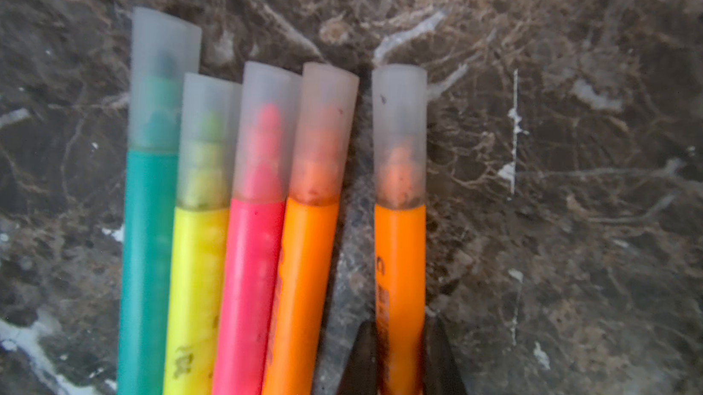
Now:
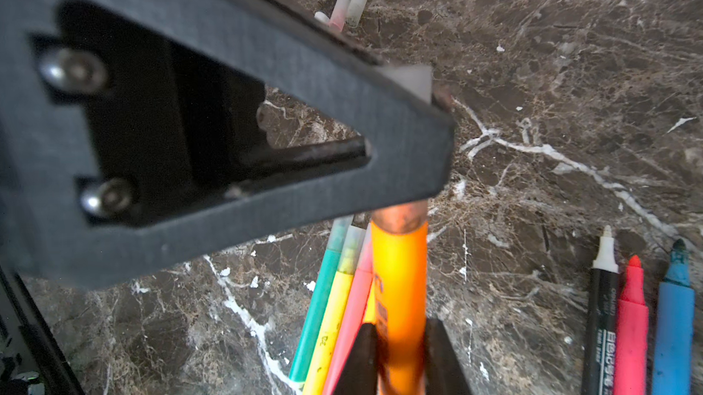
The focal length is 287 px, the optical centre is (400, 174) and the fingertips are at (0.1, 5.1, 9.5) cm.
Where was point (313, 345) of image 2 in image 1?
[161, 372]
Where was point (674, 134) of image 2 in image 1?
out of view
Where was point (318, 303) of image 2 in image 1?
[145, 279]
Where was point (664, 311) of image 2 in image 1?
out of view
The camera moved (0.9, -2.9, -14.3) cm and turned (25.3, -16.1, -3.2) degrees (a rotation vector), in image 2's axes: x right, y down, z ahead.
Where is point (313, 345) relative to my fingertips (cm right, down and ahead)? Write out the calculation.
Match in image 1: (161, 372)
Lens distortion: small
Without the rotation = (161, 372) rotated by (-25.3, 16.1, 3.2) degrees = (181, 547)
Parallax in y = 547 - 345 = 202 px
Pixels from centre = 547 - 174 = 373 px
Depth = (focal length * move down - pixels from centre * move ahead) / parallax = (287 * (-2.9) - 373 * (-14.3)) / 202 = (-832.3 - (-5333.9)) / 202 = 4501.6 / 202 = 22.3 cm
Right of the camera: about -6.8 cm
Down from the camera: about 12.5 cm
Offset = (right, down, depth) - fingertips = (-6.8, 12.5, 22.3) - (0.1, 5.1, 9.5) = (-6.9, 7.4, 12.8) cm
Would the fingertips close on that exact spot? no
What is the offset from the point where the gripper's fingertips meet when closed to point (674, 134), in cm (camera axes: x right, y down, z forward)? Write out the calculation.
Match in image 1: out of view, so can't triangulate
Depth: about 19.2 cm
Right of the camera: about 18.4 cm
Down from the camera: about -2.5 cm
Offset = (right, down, depth) - fingertips = (18.4, -2.5, 19.2) - (0.1, 5.1, 9.5) = (18.3, -7.6, 9.7) cm
Would the fingertips close on that exact spot? no
